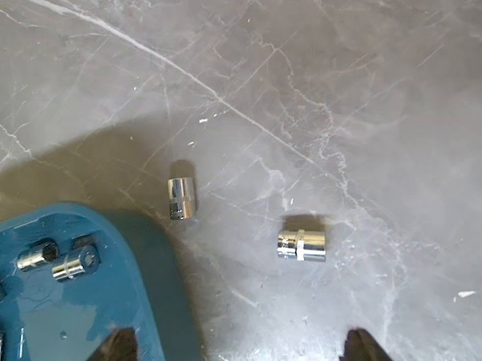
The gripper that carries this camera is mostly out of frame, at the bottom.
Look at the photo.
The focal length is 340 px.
> how much further does the gripper need to advance to be level with the short socket at [301, 245]
Use cm.
9.8 cm
> How far should you strafe to line up with the short socket at [301, 245] in cm?
4.3 cm to the right
